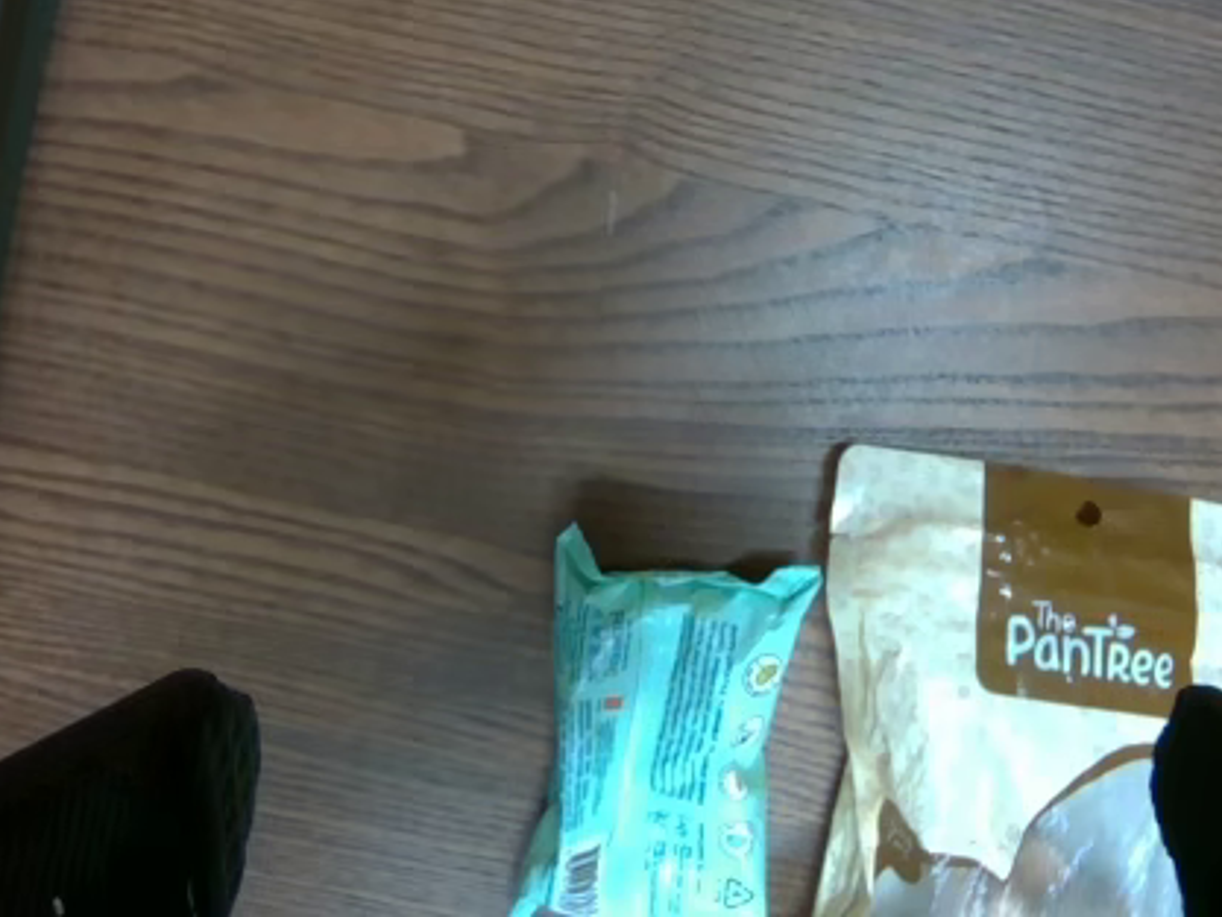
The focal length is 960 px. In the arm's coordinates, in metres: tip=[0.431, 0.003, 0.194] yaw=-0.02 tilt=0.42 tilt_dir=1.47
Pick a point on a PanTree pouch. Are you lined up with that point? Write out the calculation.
PanTree pouch: pixel (1041, 596)
Where the gripper would land: (672, 476)
Offset right in the picture ≈ 0.107 m
Offset up in the picture ≈ -0.031 m
Picture right, in the arm's axes = (cos(yaw), sin(yaw)) = (cos(-0.02), sin(-0.02)) = (1.000, -0.020)
Picture up, in the arm's axes = (-sin(yaw), cos(yaw)) = (0.020, 1.000)
Move = offset right × picture right + offset up × picture up = 0.107 × (1.000, -0.020) + (-0.031) × (0.020, 1.000) = (0.106, -0.033) m
New position = tip + move = (0.431, 0.003) + (0.106, -0.033) = (0.537, -0.030) m
Length of the move = √(0.106² + (-0.033)²) = 0.111 m
Lined up (within 0.02 m)? 0.111 ≥ 0.02, so no
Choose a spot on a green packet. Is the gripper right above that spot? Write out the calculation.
Green packet: pixel (672, 640)
Where the gripper would land: (672, 476)
Offset right in the picture ≈ 0.000 m
Offset up in the picture ≈ -0.042 m
Picture right, in the arm's axes = (cos(yaw), sin(yaw)) = (cos(-0.02), sin(-0.02)) = (1.000, -0.020)
Picture up, in the arm's axes = (-sin(yaw), cos(yaw)) = (0.020, 1.000)
Move = offset right × picture right + offset up × picture up = 0.000 × (1.000, -0.020) + (-0.042) × (0.020, 1.000) = (-0.001, -0.042) m
New position = tip + move = (0.431, 0.003) + (-0.001, -0.042) = (0.430, -0.039) m
Length of the move = √((-0.001)² + (-0.042)²) = 0.042 m
Lined up (within 0.02 m)? 0.042 ≥ 0.02, so no
